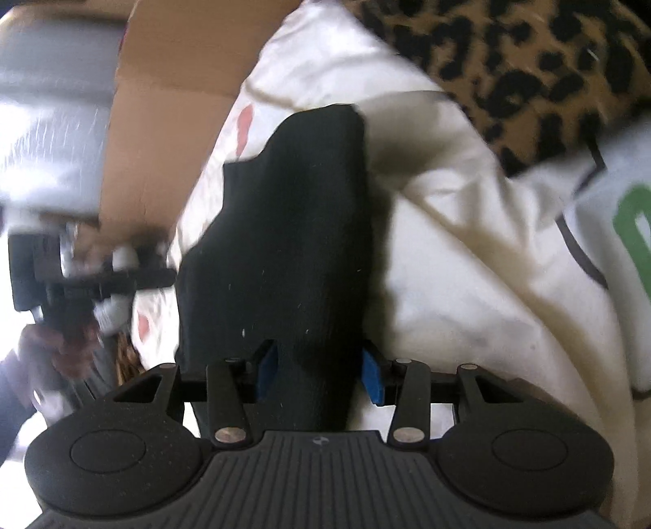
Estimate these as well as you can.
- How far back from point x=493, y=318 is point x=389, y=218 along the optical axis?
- 3.9 centimetres
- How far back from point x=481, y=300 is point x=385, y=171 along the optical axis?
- 5.6 centimetres
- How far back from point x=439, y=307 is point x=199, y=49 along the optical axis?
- 18.3 centimetres
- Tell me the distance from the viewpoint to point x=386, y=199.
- 14.0 centimetres
